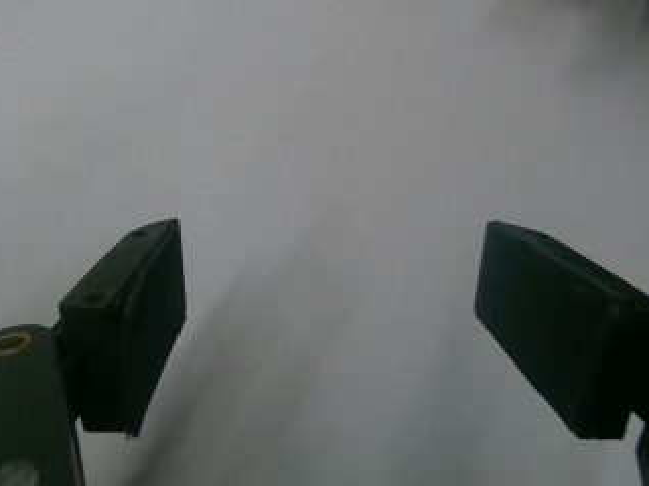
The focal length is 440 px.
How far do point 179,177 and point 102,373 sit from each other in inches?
3.83

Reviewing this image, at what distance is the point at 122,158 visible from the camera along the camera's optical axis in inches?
5.82

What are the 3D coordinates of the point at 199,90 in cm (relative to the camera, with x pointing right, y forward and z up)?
(-4.9, 16.9, 6.0)

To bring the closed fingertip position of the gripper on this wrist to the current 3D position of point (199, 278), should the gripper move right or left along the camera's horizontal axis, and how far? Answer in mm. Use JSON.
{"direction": "left", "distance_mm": 40}

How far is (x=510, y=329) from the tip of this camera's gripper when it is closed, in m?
0.045

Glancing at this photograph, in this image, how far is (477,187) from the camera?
183 millimetres

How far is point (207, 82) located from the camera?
6.78 inches

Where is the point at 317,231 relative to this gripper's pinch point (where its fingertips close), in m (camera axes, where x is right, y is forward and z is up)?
(-0.003, 0.043, 0.006)

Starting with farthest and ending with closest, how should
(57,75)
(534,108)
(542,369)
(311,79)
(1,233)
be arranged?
1. (534,108)
2. (311,79)
3. (57,75)
4. (1,233)
5. (542,369)

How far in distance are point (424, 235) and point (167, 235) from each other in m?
0.104

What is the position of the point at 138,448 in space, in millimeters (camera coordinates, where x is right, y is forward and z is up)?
(-49, 113, -55)

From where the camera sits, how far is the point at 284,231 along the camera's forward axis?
15.1 cm

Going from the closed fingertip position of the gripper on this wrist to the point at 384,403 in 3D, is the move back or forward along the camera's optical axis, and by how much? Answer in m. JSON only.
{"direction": "forward", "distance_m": 0.022}

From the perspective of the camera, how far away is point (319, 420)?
127 millimetres

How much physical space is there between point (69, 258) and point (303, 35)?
13.9cm

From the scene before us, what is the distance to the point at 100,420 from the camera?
67 mm

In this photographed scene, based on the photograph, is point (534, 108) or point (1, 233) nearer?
point (1, 233)

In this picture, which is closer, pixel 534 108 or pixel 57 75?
pixel 57 75

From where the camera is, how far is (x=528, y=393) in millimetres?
148

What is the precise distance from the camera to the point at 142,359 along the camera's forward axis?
0.236ft

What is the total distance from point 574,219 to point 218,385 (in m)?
0.155

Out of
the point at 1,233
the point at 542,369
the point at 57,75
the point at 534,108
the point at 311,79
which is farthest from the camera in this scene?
the point at 534,108

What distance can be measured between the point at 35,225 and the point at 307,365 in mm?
95

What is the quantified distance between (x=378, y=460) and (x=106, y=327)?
0.094m

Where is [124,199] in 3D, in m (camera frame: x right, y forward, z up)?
(-0.067, 0.142, 0.015)

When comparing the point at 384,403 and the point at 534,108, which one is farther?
the point at 534,108

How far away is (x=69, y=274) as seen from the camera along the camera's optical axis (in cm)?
12.6
